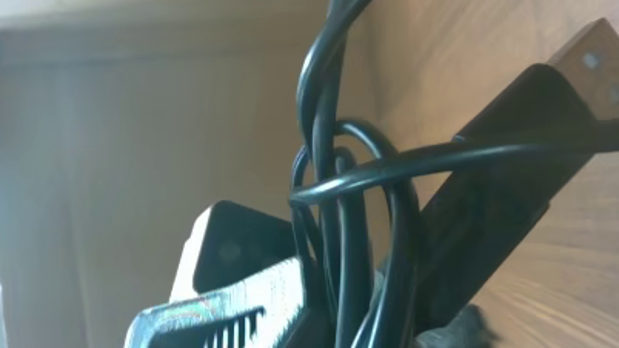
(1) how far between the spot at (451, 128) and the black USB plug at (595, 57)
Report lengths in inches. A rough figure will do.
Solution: 19 inches
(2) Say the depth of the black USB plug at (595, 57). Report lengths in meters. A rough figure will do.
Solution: 0.09 meters
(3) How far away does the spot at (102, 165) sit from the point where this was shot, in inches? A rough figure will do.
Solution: 38 inches
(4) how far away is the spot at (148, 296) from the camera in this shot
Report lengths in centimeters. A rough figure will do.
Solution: 97 centimeters
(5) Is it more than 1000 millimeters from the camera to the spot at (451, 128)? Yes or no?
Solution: no
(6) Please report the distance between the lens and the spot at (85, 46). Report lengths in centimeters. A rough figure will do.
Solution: 98 centimeters
